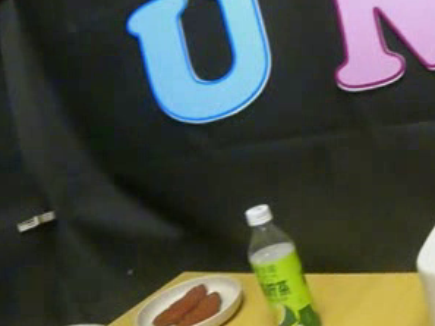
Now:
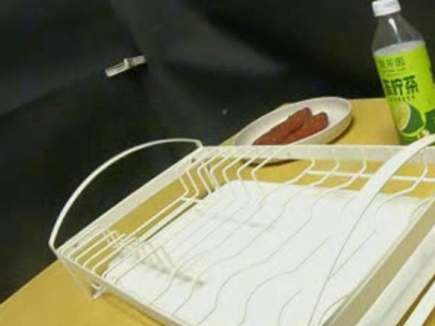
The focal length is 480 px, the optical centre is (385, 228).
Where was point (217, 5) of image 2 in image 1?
[119, 167]
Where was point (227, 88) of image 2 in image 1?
[131, 249]
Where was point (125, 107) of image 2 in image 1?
[37, 261]
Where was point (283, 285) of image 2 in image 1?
out of view
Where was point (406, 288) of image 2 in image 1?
out of view
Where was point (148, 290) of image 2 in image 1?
out of view
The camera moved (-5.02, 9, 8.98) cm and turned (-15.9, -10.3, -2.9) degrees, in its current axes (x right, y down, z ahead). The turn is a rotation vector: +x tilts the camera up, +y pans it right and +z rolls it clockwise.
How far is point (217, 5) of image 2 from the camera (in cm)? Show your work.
Same point in image 1: (119, 167)
Lens distortion: too large to triangulate
Estimated depth ≈ 85.6 cm
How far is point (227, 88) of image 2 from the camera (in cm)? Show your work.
Same point in image 1: (131, 249)
Lens distortion: too large to triangulate
Estimated depth ≈ 100.1 cm
